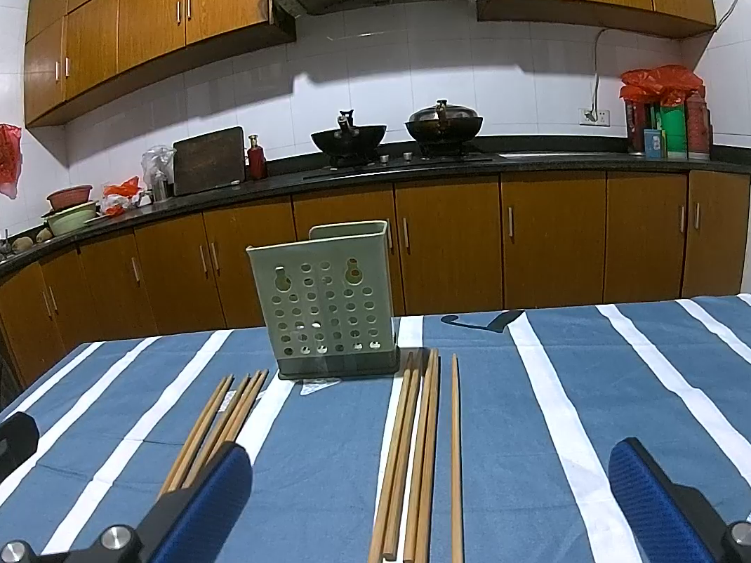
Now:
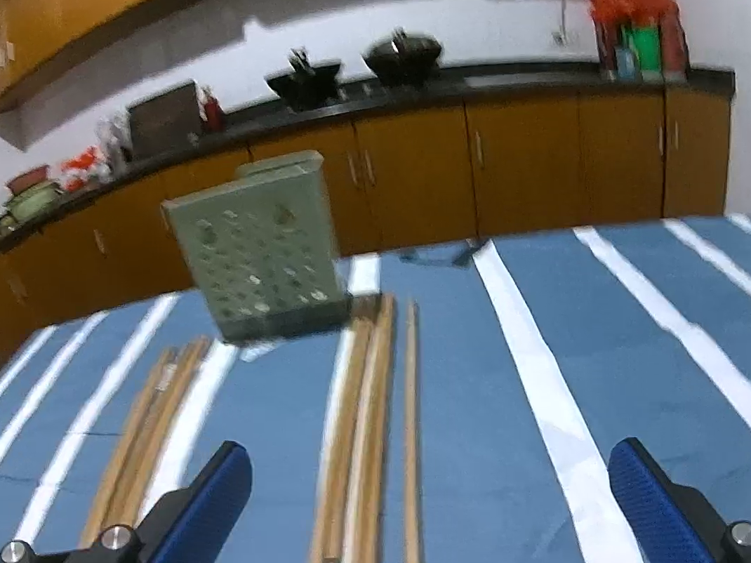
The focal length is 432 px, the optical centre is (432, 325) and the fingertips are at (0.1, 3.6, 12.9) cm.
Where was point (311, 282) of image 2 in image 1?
[369, 333]
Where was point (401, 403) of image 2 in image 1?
[445, 437]
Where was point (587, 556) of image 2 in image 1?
[599, 562]
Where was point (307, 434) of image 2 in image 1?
[362, 458]
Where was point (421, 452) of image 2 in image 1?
[462, 477]
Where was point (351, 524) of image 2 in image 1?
[404, 529]
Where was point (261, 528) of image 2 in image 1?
[326, 529]
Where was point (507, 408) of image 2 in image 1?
[533, 446]
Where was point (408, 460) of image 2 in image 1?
[453, 483]
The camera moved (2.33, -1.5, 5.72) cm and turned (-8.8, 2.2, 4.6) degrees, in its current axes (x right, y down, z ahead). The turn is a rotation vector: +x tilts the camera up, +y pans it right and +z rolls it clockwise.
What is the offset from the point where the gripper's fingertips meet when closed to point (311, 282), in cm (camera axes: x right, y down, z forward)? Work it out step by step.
Same point in image 1: (369, 333)
Lens distortion: too large to triangulate
Estimated depth: about 36.1 cm
Right of the camera: about -10.5 cm
Down from the camera: about -3.7 cm
Offset = (right, down, depth) - fingertips = (-10.5, -3.7, 36.1) - (0.1, 3.6, 12.9) = (-10.6, -7.3, 23.2) cm
Between the fingers? no
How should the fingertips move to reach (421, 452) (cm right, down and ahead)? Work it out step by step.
Same point in image 1: (462, 477)
Lens distortion: too large to triangulate
Estimated depth: about 24.7 cm
Right of the camera: about -0.7 cm
Down from the camera: about 7.5 cm
Offset = (right, down, depth) - fingertips = (-0.7, 7.5, 24.7) - (0.1, 3.6, 12.9) = (-0.8, 3.9, 11.8) cm
Between the fingers? no
